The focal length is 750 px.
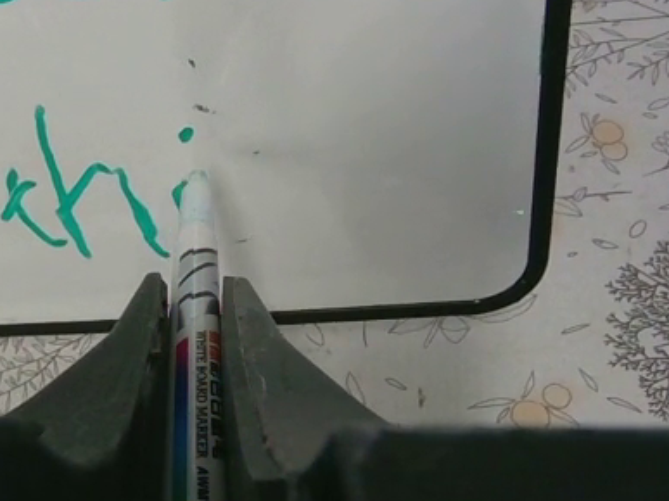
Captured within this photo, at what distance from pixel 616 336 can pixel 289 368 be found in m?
0.190

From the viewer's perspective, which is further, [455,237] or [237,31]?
[455,237]

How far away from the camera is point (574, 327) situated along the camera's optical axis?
265 mm

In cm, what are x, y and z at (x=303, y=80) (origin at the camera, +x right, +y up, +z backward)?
(-0.9, 4.5, -19.6)

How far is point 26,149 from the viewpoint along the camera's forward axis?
0.207 meters

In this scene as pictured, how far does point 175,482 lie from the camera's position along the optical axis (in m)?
0.102

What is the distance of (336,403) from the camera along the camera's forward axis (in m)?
0.089

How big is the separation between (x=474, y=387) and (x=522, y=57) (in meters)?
0.114

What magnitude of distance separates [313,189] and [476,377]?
0.090 metres

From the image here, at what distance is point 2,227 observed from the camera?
224 millimetres

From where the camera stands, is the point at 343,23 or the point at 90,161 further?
the point at 90,161

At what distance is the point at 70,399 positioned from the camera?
0.271ft

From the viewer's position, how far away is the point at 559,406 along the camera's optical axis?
0.257 m

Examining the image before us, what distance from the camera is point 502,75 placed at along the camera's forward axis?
197mm

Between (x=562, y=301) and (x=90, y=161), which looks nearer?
(x=90, y=161)

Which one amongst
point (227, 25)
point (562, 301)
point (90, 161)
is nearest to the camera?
point (227, 25)

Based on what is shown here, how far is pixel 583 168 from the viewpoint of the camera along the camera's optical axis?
0.283 metres

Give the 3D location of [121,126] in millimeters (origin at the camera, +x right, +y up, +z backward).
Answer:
(-60, 35, -203)

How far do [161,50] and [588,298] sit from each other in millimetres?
165

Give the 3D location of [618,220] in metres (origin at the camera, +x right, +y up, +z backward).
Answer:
(0.095, 0.011, -0.276)

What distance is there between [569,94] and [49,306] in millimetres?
205

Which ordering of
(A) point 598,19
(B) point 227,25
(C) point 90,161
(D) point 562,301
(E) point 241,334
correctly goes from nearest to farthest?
1. (E) point 241,334
2. (B) point 227,25
3. (C) point 90,161
4. (D) point 562,301
5. (A) point 598,19

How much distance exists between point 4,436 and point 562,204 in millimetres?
263
